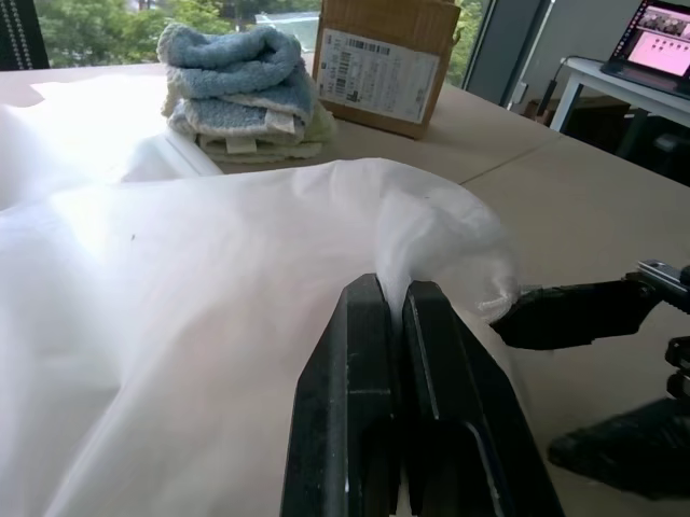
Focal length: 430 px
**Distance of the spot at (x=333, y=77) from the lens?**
about 0.458 meters

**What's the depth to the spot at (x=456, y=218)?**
about 0.116 meters

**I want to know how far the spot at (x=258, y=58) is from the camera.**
about 0.351 meters

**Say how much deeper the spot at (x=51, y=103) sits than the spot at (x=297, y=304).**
about 0.263 meters

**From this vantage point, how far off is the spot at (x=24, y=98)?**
about 0.378 meters

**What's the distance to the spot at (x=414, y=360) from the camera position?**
about 0.065 meters

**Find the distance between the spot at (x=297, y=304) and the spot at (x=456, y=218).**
about 0.049 meters

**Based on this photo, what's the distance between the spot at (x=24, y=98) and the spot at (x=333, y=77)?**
about 0.293 meters

